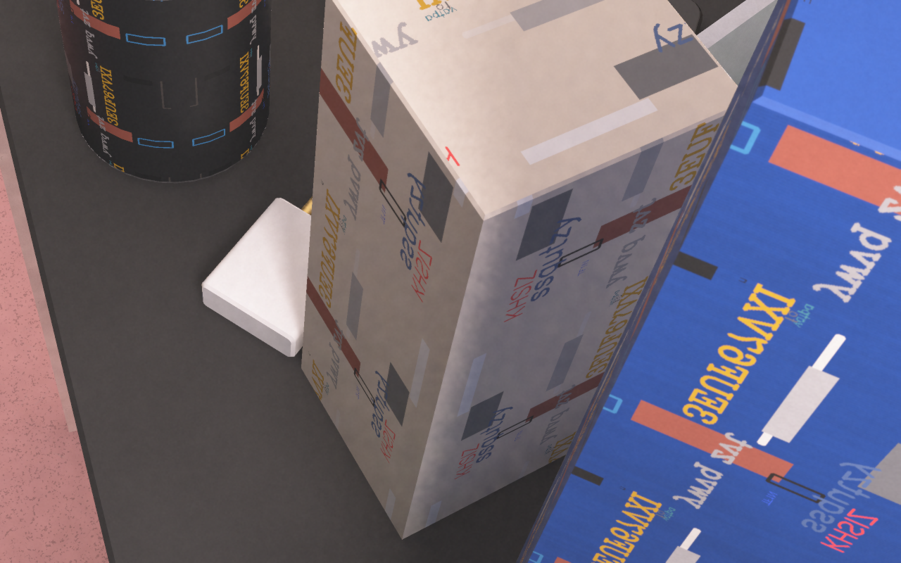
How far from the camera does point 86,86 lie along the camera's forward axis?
49.9cm

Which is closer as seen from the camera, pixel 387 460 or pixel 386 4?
pixel 386 4

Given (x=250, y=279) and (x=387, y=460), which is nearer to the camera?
(x=387, y=460)

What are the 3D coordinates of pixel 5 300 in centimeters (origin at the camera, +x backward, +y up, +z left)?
(-137.2, -1.8, 43.0)

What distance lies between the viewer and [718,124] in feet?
1.10

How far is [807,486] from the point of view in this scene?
237 millimetres

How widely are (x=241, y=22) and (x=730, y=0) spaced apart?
24.4 cm

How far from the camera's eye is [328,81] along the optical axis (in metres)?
0.36

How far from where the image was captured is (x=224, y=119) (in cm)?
51.1

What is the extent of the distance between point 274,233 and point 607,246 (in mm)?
186

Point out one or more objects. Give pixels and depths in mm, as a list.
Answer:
- plug (267,277): 504 mm

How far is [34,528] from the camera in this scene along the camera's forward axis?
1.26 metres

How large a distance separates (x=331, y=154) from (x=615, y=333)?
4.01 inches

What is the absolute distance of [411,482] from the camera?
438mm

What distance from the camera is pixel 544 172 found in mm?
316

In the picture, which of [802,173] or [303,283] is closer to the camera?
[802,173]

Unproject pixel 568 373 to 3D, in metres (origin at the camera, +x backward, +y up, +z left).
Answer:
(-0.426, -0.028, -0.035)

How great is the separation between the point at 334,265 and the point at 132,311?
120 millimetres
